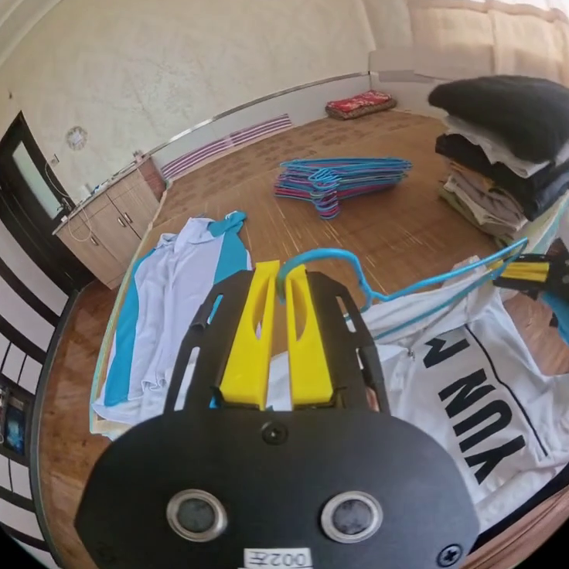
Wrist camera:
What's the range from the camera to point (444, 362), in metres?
0.280 metres
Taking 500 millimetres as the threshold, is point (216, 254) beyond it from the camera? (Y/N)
Y
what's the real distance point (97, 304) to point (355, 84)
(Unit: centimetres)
347.1 centimetres
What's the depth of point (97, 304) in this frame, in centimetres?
184.8 centimetres
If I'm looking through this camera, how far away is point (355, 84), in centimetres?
144.5 centimetres
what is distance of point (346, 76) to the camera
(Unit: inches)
54.7 inches
